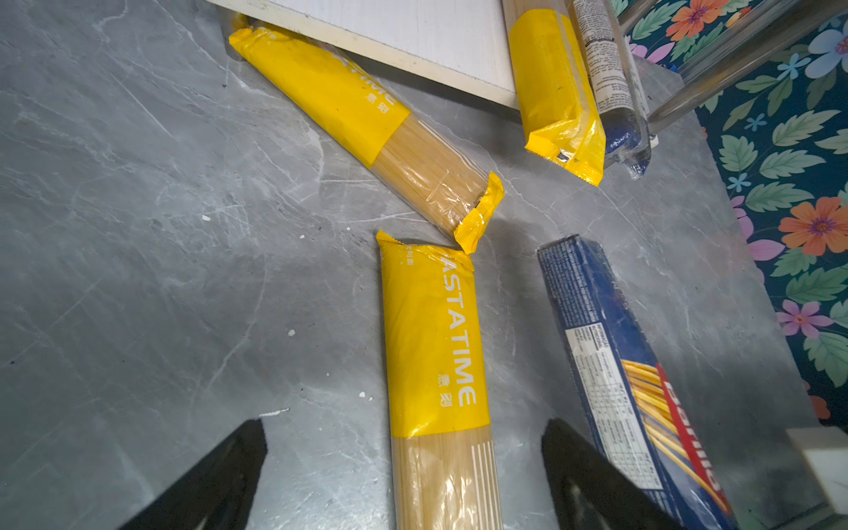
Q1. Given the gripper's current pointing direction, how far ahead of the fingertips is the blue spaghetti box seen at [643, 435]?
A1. roughly 5.7 cm

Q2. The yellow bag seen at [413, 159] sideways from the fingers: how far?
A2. right by 1.0 cm

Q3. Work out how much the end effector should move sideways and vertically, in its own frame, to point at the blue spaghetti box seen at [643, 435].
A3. right by 14.9 cm, then down by 8.1 cm

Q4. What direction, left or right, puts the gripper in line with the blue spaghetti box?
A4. right

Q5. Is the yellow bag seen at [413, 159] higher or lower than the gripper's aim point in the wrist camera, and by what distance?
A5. up by 4.9 cm

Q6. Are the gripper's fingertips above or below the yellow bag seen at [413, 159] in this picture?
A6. below

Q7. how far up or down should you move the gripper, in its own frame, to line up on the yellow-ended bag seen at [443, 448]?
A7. down by 11.4 cm

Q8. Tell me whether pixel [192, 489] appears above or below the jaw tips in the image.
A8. below

